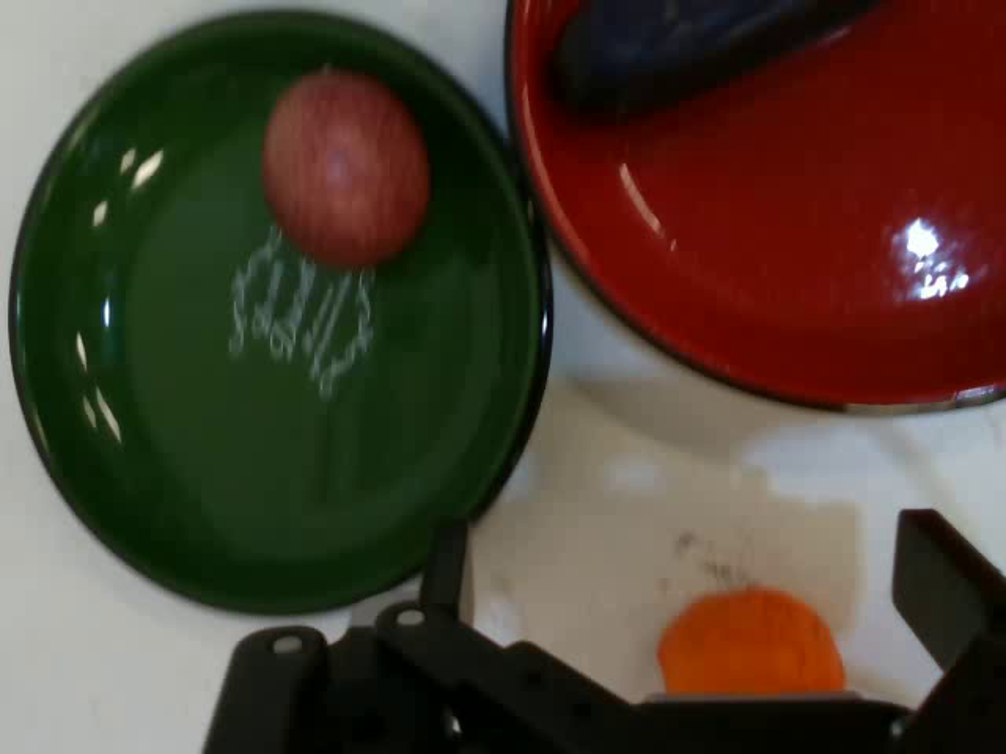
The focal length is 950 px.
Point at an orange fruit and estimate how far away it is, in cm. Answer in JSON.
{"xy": [748, 643], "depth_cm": 30.9}
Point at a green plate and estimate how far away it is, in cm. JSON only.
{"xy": [190, 454], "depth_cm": 40.1}
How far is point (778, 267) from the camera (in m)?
0.34
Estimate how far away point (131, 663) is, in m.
0.41
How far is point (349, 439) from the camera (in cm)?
38.1
